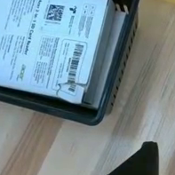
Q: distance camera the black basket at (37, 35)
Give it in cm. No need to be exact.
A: 25 cm
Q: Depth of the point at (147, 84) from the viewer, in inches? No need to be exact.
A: 9 in
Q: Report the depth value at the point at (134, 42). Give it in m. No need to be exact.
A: 0.25 m
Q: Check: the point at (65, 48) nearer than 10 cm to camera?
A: no
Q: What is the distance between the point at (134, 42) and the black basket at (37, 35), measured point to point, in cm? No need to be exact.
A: 8 cm
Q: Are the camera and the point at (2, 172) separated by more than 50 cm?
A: no
